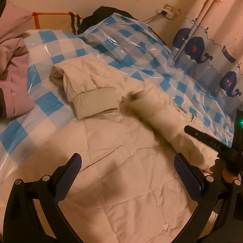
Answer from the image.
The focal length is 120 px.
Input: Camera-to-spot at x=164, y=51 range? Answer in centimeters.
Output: 51.5 cm
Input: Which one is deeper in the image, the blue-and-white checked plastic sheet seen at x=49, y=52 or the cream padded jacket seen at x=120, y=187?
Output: the blue-and-white checked plastic sheet
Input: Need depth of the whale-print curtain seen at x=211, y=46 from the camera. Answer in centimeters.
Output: 55.7 cm
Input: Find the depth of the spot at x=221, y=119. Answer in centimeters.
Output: 52.1 cm
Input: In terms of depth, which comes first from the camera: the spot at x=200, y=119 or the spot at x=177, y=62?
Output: the spot at x=200, y=119
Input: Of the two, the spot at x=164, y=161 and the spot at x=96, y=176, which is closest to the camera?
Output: the spot at x=96, y=176
